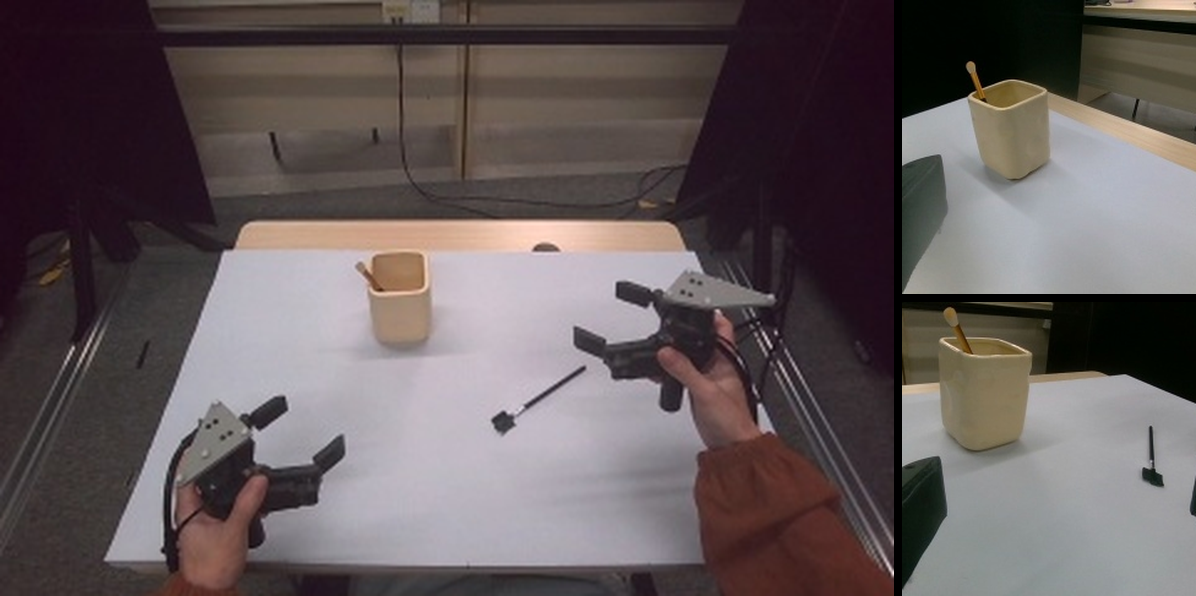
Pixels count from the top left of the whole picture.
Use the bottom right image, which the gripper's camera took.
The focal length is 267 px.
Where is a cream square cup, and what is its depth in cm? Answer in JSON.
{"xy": [984, 390], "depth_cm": 26.4}
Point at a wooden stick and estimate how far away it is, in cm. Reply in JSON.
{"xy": [956, 327], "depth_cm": 23.7}
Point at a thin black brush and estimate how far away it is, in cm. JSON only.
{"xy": [1151, 456], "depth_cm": 35.1}
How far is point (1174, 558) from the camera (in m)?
0.22
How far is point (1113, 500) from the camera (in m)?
0.27
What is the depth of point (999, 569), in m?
0.19
